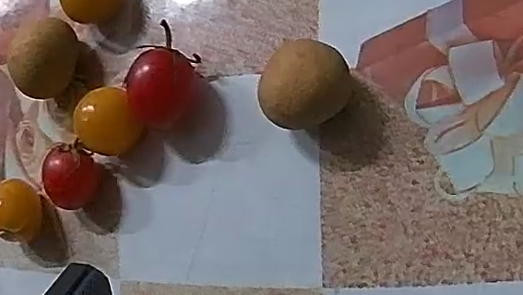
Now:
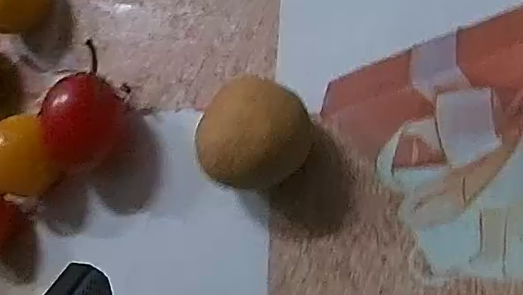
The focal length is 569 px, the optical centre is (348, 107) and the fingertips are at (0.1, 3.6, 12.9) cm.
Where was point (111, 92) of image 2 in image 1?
[185, 62]
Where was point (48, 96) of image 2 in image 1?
[131, 68]
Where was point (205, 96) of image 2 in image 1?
[262, 61]
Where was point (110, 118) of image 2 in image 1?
[185, 82]
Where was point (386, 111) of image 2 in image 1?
[409, 63]
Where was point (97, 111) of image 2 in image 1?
[175, 77]
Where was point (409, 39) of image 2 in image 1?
[424, 5]
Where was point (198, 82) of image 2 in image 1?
[255, 51]
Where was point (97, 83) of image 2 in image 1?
[173, 54]
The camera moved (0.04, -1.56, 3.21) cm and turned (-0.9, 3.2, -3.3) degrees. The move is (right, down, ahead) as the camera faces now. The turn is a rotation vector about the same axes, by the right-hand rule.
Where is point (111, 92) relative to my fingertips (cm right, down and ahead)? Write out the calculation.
In image 1: (185, 62)
Lens distortion: noticeable, but triangulation still works here
Corrected for the turn = (185, 62) rotated by (0.9, -3.2, 3.3) degrees = (153, 42)
Shift in y = 42 - 92 = -50 px
Pixels from centre = 42 - 107 = -65 px
Depth = (focal length * move down - pixels from centre * move ahead) / shift = (569 * (-1.56) - (-65) * 3.21) / (-50) = (-887.64 - (-208.65)) / (-50) = -678.99 / (-50) = 13.6 cm
Right of the camera ≈ -6.0 cm
Down from the camera ≈ -0.4 cm
Offset = (right, down, depth) - fingertips = (-6.0, -0.4, 13.6) - (0.1, 3.6, 12.9) = (-6.1, -4.0, 0.7) cm
Is that point where the fingertips would close? no
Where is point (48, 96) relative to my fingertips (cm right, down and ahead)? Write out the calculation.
In image 1: (131, 68)
Lens distortion: noticeable, but triangulation still works here
Corrected for the turn = (131, 68) rotated by (0.9, -3.2, 3.3) degrees = (96, 44)
Shift in y = 44 - 96 = -52 px
Pixels from centre = 44 - 107 = -63 px
Depth = (focal length * move down - pixels from centre * move ahead) / shift = (569 * (-1.56) - (-63) * 3.21) / (-52) = (-887.64 - (-202.23)) / (-52) = -685.41 / (-52) = 13.2 cm
Right of the camera ≈ -7.7 cm
Down from the camera ≈ -0.3 cm
Offset = (right, down, depth) - fingertips = (-7.7, -0.3, 13.2) - (0.1, 3.6, 12.9) = (-7.8, -3.9, 0.3) cm
Is that point where the fingertips would close? no
